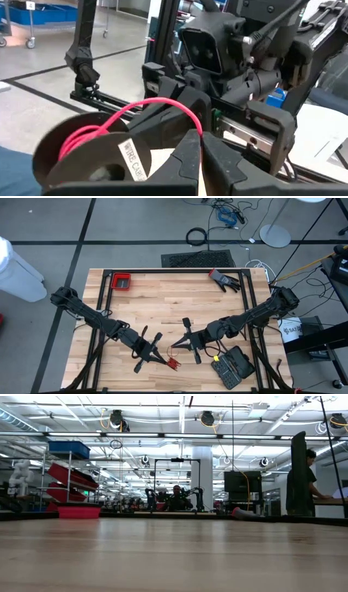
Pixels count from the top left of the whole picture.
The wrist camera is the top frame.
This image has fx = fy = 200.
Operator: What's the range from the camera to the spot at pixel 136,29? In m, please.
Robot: Its depth is about 5.723 meters.
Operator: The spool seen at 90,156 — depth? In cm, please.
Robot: Its depth is about 11.1 centimeters.
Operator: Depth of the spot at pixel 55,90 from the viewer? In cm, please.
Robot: 215.5 centimeters or so.
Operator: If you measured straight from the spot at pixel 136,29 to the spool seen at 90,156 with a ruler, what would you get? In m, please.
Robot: I get 6.024 meters.
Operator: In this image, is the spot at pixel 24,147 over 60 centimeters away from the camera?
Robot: Yes
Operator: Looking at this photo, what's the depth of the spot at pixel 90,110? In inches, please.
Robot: Approximately 77.0 inches.
